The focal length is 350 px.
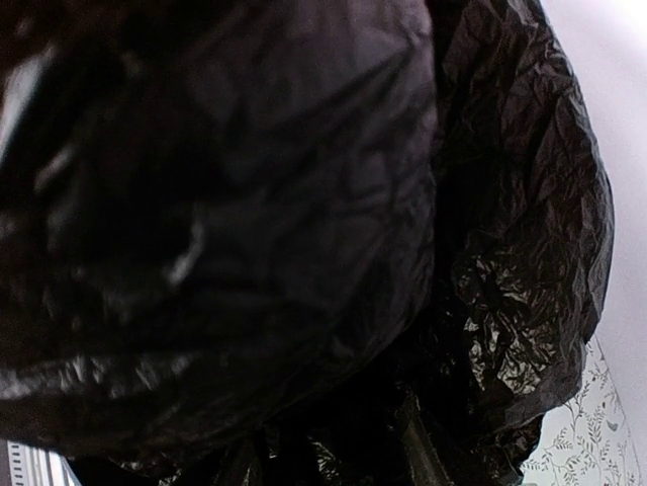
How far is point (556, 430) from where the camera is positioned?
331 mm

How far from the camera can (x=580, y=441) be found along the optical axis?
12.55 inches

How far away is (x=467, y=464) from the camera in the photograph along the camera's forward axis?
0.189 feet

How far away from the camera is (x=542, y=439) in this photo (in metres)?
0.327

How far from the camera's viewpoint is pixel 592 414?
33.6 cm

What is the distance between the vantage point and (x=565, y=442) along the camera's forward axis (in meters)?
0.321

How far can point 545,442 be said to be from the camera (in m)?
0.325
